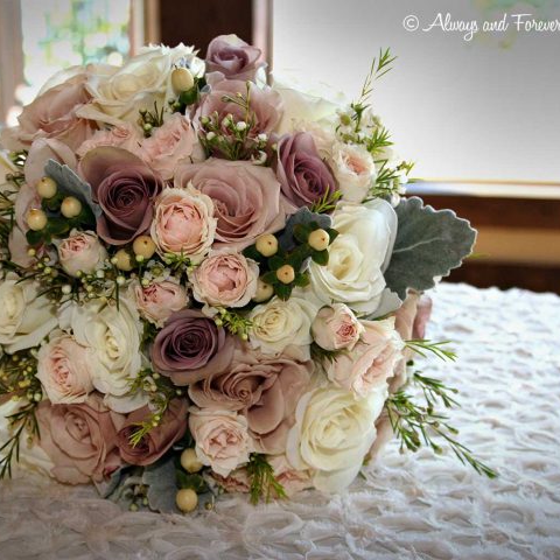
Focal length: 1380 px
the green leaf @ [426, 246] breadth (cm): 5.6
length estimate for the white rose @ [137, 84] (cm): 7.4
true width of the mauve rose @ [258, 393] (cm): 6.1
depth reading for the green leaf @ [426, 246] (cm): 78.0
